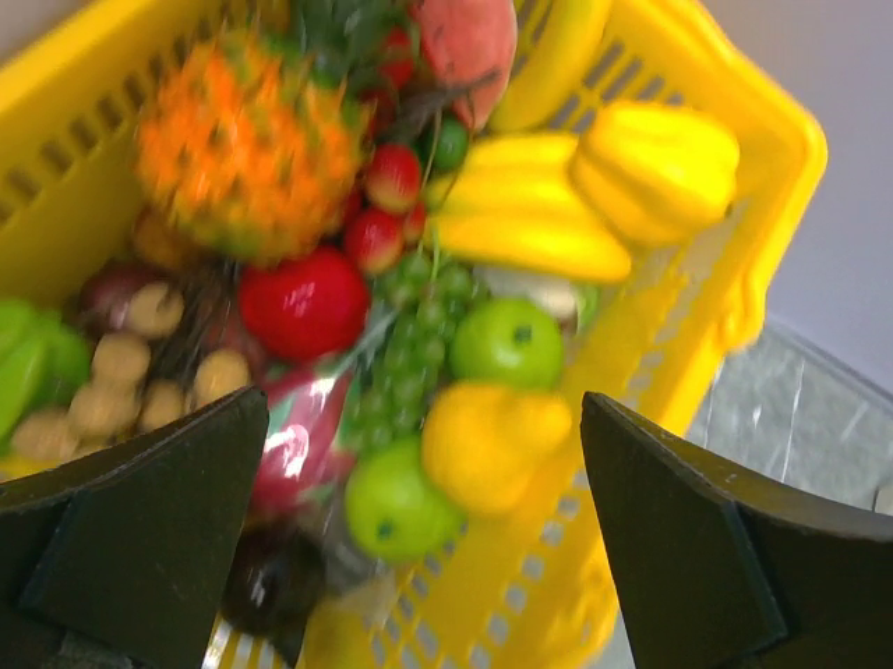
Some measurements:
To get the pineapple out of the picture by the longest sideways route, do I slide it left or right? Right
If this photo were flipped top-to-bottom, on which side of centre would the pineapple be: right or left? Left
